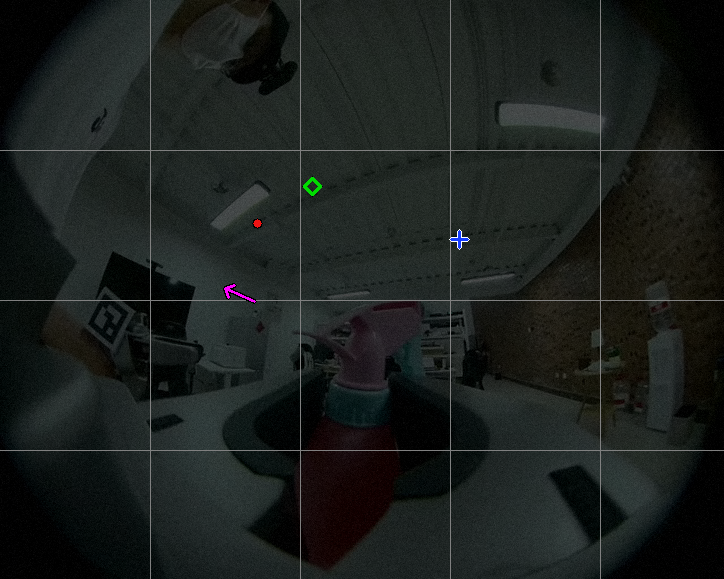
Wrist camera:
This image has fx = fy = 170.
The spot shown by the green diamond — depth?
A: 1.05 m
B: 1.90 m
B: 1.90 m
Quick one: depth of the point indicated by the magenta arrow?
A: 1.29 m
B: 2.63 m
B: 2.63 m
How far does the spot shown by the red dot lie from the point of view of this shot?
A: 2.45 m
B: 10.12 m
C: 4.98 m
A: 2.45 m
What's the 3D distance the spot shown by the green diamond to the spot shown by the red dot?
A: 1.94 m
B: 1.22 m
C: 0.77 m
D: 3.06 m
B: 1.22 m
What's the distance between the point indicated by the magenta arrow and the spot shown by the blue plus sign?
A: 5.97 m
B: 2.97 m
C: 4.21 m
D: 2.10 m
C: 4.21 m
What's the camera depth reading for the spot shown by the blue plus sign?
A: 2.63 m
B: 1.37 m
A: 2.63 m
